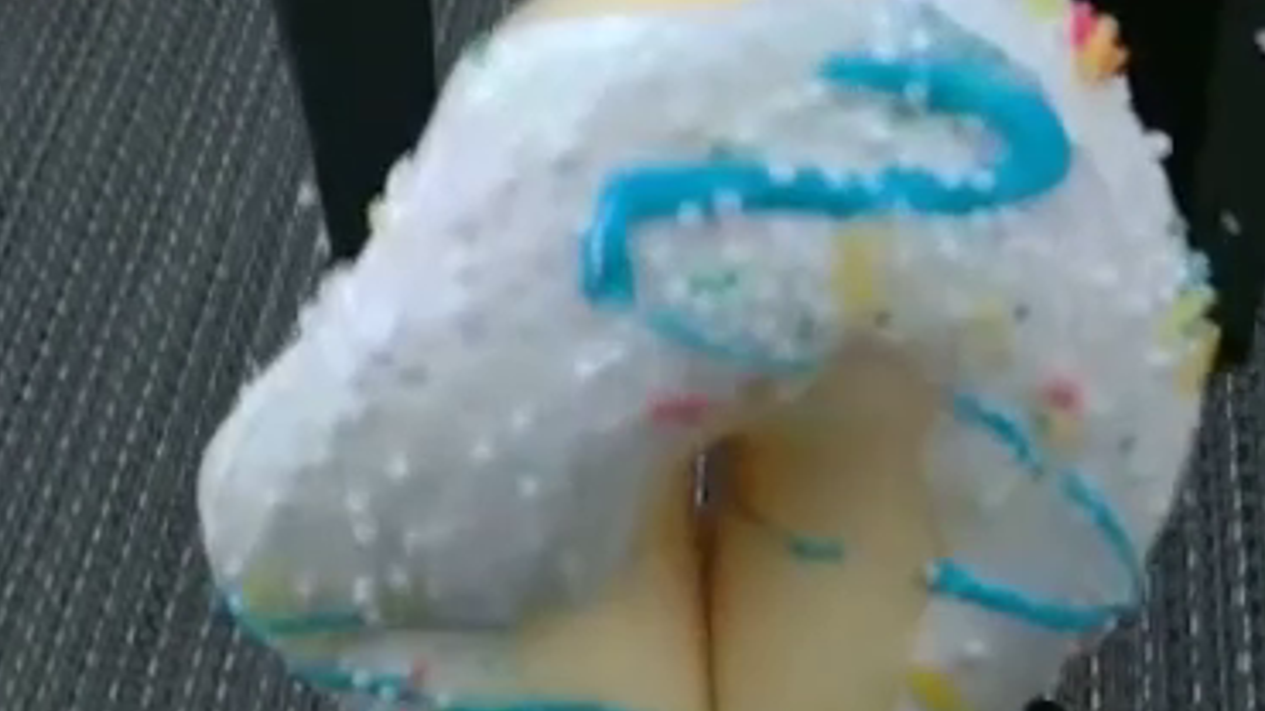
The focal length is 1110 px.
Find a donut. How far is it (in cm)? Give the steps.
Pixel: (688, 473)
Edges: (339, 268), (1072, 652)
Apparent span = sqrt((1072 - 339)**2 + (652 - 268)**2) = 827 px
Actual span ~ 5.6 cm
Depth = focal length * actual span / apparent span = 1110 * 5.6 / 827 = 7.5 cm
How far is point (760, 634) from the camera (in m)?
0.08
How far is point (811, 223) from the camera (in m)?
0.07
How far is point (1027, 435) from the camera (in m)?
0.07
